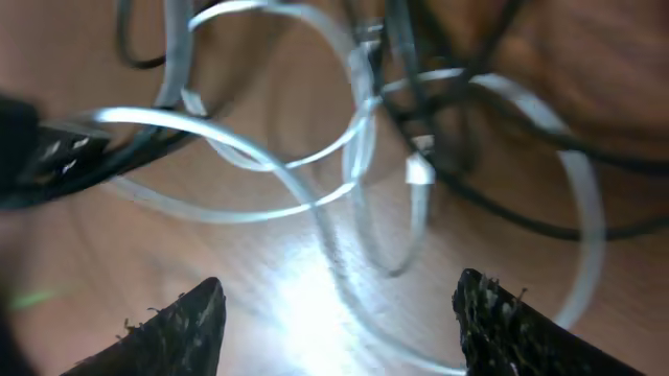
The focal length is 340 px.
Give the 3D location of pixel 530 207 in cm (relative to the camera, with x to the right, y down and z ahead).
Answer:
(8.9, 0.9, 15.1)

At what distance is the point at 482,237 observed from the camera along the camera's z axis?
159 millimetres

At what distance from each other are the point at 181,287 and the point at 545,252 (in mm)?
213

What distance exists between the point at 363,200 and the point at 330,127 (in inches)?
1.70

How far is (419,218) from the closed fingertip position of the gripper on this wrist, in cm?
8.9

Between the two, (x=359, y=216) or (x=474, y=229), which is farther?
(x=359, y=216)

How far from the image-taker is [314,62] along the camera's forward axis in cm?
19.0

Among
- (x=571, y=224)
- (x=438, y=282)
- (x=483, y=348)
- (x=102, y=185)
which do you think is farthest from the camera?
(x=102, y=185)

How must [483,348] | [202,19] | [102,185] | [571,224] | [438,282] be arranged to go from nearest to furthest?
[483,348] < [571,224] < [438,282] < [202,19] < [102,185]

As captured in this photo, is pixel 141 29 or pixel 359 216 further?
pixel 141 29

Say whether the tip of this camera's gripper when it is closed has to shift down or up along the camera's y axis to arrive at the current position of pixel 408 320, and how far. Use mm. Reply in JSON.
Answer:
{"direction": "down", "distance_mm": 33}

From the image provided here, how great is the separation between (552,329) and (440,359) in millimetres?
119

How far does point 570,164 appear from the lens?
0.146 meters

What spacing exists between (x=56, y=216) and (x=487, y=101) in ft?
1.066

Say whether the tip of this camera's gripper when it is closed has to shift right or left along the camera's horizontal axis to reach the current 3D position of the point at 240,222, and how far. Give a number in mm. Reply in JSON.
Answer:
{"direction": "left", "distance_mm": 55}

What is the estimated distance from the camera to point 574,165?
0.476 ft

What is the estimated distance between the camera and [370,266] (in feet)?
0.585

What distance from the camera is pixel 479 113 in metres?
0.159

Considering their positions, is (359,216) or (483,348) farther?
(359,216)

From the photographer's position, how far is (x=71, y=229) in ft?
0.877

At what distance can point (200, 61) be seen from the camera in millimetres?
219

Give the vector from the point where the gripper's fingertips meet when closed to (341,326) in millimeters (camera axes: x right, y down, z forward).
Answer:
(6, 41, 89)

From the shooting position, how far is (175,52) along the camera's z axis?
22.6 cm

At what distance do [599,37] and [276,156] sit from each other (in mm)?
162

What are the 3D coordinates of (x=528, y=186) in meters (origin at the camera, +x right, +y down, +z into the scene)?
(0.089, 0.000, 0.152)

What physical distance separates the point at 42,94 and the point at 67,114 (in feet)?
0.123

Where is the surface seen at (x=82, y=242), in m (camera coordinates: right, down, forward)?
(-0.195, 0.044, 0.263)
